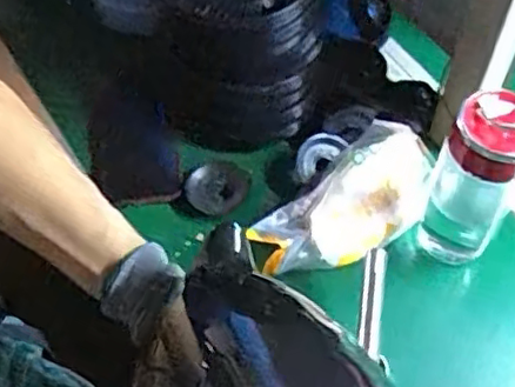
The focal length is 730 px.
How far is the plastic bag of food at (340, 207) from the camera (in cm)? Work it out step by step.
Opposite edges: (263, 273), (421, 139)
True span ≈ 18.8 cm
Span in the image = √((421 - 263)² + (273 - 139)²) = 207 px
Distance = focal length · true span / span in the image = 730 · 18.8 / 207 = 66.3 cm
